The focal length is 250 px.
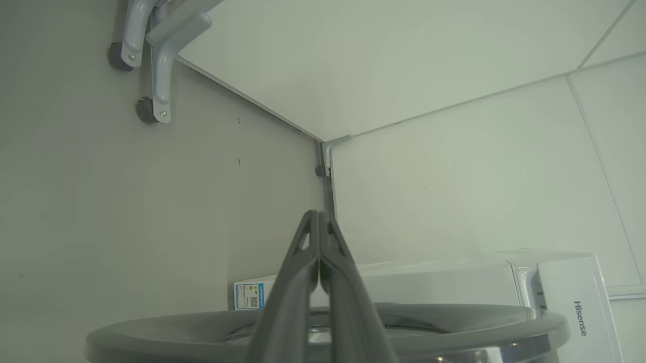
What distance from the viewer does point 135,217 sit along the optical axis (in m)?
0.510

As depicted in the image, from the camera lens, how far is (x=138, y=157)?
54.7 centimetres

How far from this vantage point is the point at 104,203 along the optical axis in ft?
1.539

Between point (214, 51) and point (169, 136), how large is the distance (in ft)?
0.850

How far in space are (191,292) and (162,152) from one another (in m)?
0.350

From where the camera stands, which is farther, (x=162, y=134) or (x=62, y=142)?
(x=162, y=134)

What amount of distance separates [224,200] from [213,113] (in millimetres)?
292

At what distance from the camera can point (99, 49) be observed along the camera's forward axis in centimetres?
52.3

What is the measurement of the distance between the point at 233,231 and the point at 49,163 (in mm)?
415

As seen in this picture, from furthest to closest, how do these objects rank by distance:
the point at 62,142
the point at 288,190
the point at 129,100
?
the point at 288,190
the point at 129,100
the point at 62,142

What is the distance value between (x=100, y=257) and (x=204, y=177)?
0.308 metres

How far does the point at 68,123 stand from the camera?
44.8 cm

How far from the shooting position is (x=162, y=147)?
23.78 inches

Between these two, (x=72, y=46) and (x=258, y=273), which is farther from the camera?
(x=258, y=273)

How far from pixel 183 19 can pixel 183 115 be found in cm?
25.1

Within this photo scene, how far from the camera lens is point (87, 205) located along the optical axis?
0.444m

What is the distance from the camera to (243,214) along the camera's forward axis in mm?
770

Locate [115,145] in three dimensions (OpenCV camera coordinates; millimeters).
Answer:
(-448, -109, 511)

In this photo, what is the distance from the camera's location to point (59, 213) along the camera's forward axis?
407 millimetres

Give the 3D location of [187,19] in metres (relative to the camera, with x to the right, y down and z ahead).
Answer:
(-0.295, -0.381, 0.510)

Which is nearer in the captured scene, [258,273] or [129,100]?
[129,100]

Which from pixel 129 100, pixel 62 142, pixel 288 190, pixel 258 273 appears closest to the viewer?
pixel 62 142

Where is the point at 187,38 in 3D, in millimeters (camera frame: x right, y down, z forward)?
(-312, -362, 545)
